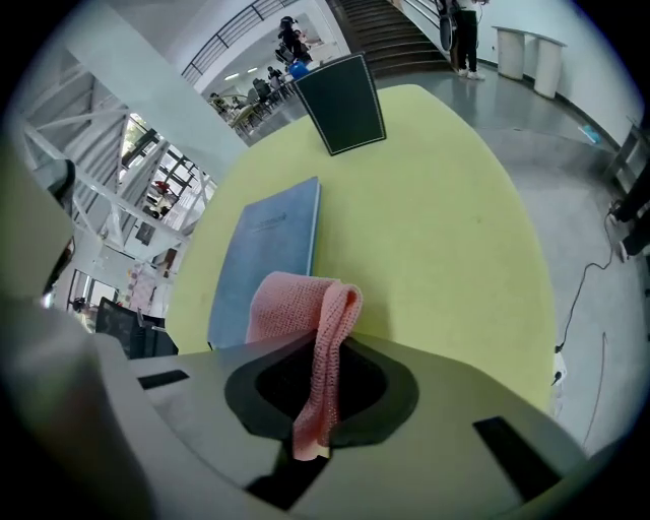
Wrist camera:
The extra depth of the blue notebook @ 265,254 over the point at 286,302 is 5.6 centimeters.
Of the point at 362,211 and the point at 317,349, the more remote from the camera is the point at 362,211.
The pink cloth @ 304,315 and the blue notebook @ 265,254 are 9.4 centimeters apart.
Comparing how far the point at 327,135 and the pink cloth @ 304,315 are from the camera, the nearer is the pink cloth @ 304,315.
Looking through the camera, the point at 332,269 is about 13.9 centimeters away.
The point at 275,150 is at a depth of 31.8 centimeters.
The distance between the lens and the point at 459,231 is 10.2 centimeters.
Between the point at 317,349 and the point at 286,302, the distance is 4.7 centimeters.
